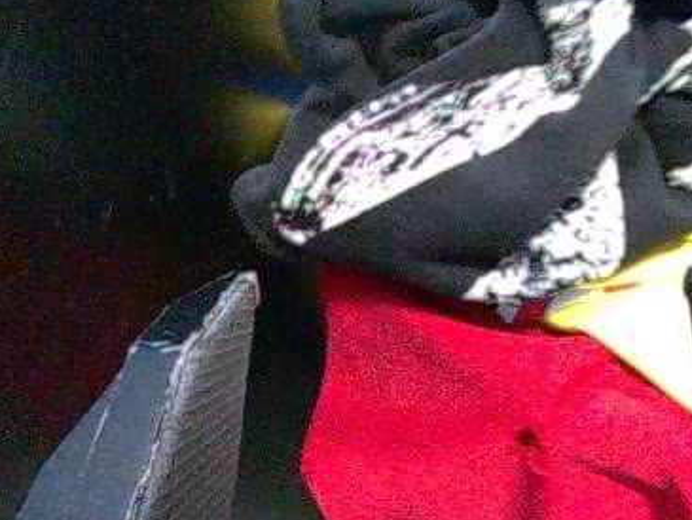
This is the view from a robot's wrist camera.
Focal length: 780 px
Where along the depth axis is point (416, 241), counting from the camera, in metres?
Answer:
Point (416, 241) sits about 0.211 m away.
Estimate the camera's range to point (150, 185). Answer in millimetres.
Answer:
I'd estimate 221 mm.
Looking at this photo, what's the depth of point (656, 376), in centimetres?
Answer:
Maybe 21.2 cm.
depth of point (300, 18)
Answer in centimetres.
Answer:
Maybe 20.8 cm.
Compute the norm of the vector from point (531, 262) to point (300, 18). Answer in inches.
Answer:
Best guess: 3.5 in.
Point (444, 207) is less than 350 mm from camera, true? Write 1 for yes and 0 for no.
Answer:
1
